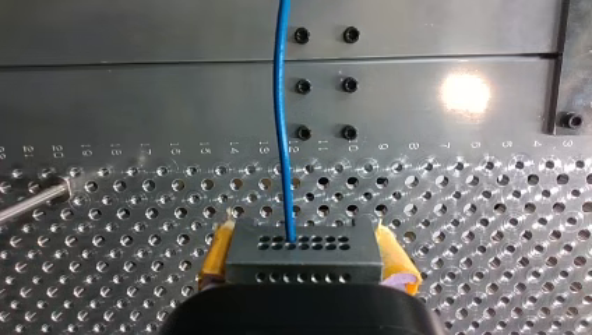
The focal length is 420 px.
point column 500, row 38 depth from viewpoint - 0.262 meters.
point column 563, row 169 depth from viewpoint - 0.282 meters.
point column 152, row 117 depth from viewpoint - 0.279 meters.
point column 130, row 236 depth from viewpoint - 0.300 meters.
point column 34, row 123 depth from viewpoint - 0.281 meters.
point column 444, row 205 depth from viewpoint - 0.291 meters.
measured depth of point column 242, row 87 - 0.273 meters.
